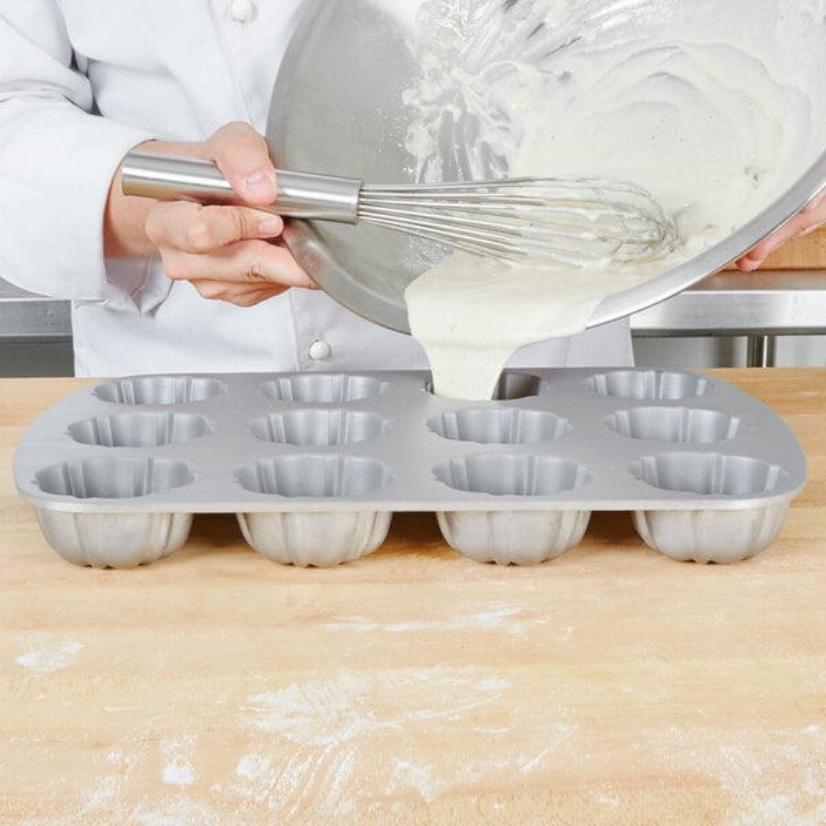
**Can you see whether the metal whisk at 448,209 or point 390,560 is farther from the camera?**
The metal whisk at 448,209.

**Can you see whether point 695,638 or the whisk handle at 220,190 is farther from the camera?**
The whisk handle at 220,190.

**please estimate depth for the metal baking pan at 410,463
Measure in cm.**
Approximately 94.5cm.

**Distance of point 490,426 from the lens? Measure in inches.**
Around 40.7in.

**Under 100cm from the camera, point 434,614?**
yes

